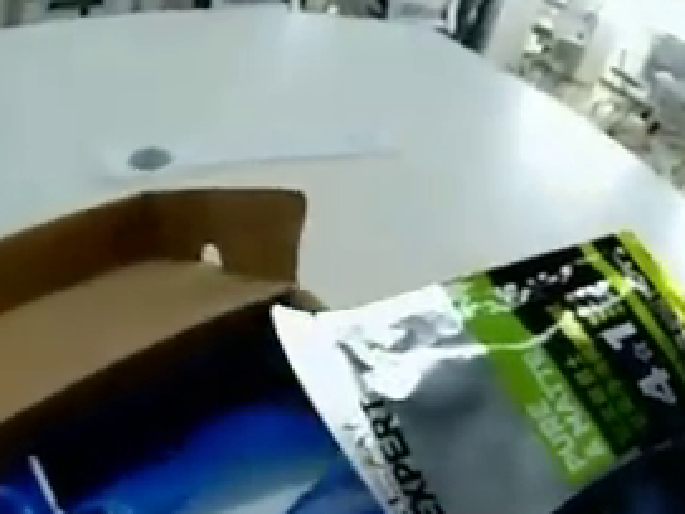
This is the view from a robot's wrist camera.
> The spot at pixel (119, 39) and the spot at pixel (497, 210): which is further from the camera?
The spot at pixel (119, 39).
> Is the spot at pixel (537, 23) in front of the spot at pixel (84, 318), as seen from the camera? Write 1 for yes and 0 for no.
0
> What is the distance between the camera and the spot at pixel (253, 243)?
9.4in or so.
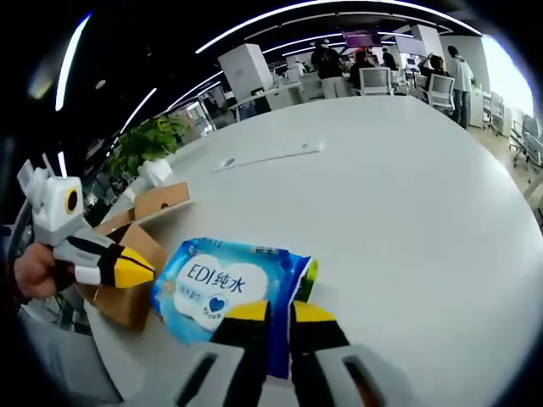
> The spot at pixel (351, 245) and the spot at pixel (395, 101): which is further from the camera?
The spot at pixel (395, 101).
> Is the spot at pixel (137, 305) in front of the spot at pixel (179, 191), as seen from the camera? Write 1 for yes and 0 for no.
1
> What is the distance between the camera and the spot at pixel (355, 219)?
7.7in or so.
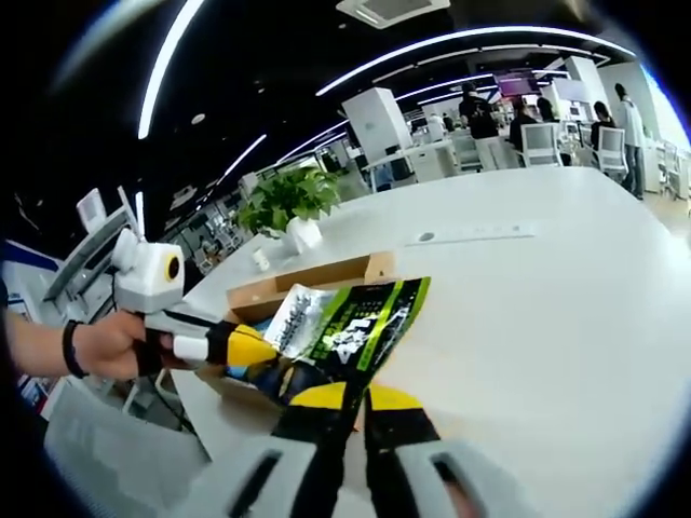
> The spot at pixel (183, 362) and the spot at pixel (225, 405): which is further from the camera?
The spot at pixel (225, 405).
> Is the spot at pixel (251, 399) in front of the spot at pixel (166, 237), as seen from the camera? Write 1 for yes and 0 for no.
1
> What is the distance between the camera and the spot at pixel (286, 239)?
31.0in or so.
